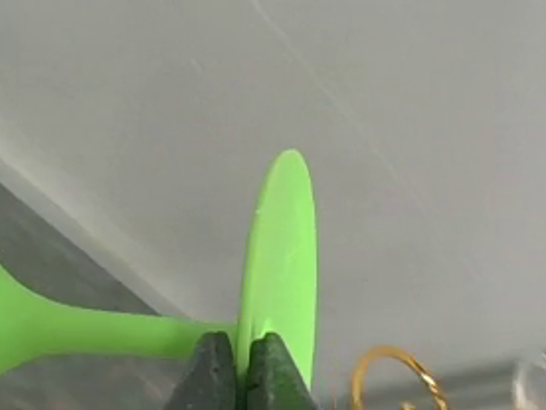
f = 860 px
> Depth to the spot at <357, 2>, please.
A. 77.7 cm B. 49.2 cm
B. 49.2 cm
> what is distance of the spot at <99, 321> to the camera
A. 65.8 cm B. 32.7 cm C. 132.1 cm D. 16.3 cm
D. 16.3 cm
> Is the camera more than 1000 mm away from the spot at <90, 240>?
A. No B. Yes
A. No
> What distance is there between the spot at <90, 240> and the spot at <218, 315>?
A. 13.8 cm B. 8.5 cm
A. 13.8 cm
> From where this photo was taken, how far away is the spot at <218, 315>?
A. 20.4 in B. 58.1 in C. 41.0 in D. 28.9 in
D. 28.9 in
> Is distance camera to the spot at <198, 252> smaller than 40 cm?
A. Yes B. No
B. No
